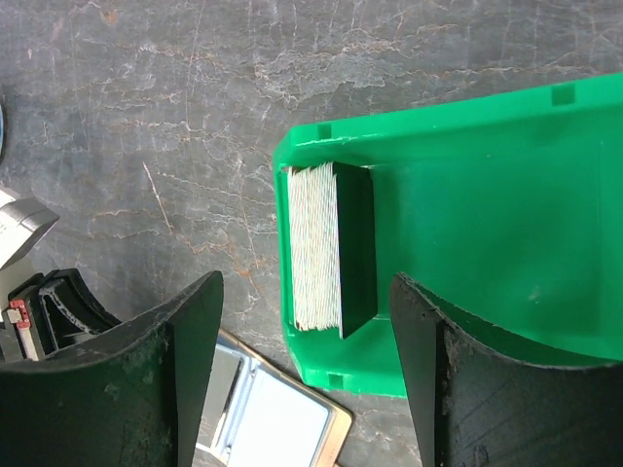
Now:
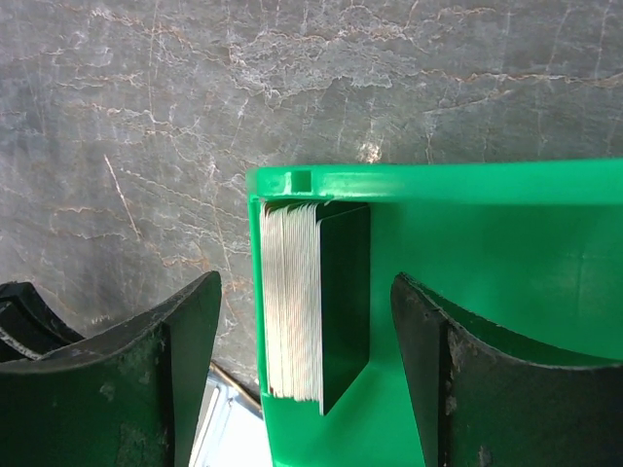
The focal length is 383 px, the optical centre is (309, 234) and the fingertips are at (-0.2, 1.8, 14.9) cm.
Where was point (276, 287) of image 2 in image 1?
[301, 236]
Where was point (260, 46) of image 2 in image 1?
[280, 63]
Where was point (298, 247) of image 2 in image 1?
[319, 197]
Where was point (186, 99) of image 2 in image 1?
[218, 109]
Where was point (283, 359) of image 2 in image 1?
[308, 295]
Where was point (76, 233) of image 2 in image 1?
[112, 235]
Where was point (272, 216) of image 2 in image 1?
[297, 176]
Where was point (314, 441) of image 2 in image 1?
[336, 357]
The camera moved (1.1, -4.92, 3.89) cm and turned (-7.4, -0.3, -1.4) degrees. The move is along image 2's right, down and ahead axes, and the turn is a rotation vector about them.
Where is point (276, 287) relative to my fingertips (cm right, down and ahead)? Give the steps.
Match in image 1: (301, 236)
Lens distortion: small
With the camera's turn undone = (301, 236) rotated by (7.4, 0.3, 1.4) degrees = (304, 186)
Shift in y = 186 − 287 = -101 px
Pixels from centre = 186 − 234 = -48 px
Depth = (focal length × move down − pixels from centre × move ahead) / shift = (383 × (-4.92) − (-48) × 3.89) / (-101) = (-1884.36 − (-186.72)) / (-101) = -1697.64 / (-101) = 16.8 cm
Right of the camera = (x − centre x) × depth / focal length = (276 − 309) × 16.8 / 383 = -1.4 cm
Down from the camera = (y − centre y) × depth / focal length = (287 − 234) × 16.8 / 383 = 2.3 cm
From the fingertips = (right, down, depth) − fingertips = (-1.4, 2.3, 16.8) − (-0.2, 1.8, 14.9) = (-1.2, 0.5, 1.9) cm
Would closing now pinch that exact spot? maybe
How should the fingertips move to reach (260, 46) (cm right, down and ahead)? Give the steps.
Match in image 1: (280, 63)
Lens distortion: small
With the camera's turn undone = (280, 63) rotated by (7.4, 0.3, 1.4) degrees = (285, -1)
Shift in y = -1 − 46 = -47 px
Pixels from centre = -1 − 234 = -235 px
Depth = (focal length × move down − pixels from centre × move ahead) / shift = (383 × (-4.92) − (-235) × 3.89) / (-47) = (-1884.36 − (-914.15)) / (-47) = -970.21 / (-47) = 20.6 cm
Right of the camera ≈ -2.7 cm
Down from the camera ≈ -10.3 cm
From the fingertips = (right, down, depth) − fingertips = (-2.7, -10.3, 20.6) − (-0.2, 1.8, 14.9) = (-2.5, -12.1, 5.7) cm
Would closing now pinch that exact spot? no
